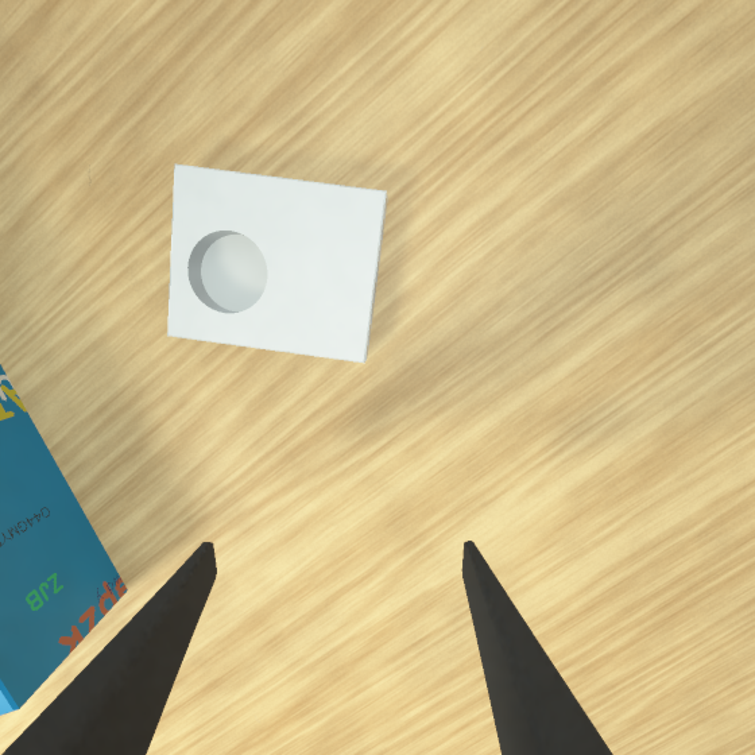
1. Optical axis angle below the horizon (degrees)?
79°.
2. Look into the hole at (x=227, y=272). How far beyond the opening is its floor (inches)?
0.4 inches.
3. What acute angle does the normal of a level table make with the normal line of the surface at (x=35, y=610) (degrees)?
90°.
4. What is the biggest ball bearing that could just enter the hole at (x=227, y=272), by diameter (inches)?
1.0 inches.
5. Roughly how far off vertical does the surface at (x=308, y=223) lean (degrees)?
90°.
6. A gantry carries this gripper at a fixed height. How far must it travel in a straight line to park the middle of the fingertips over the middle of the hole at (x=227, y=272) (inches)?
3.4 inches.
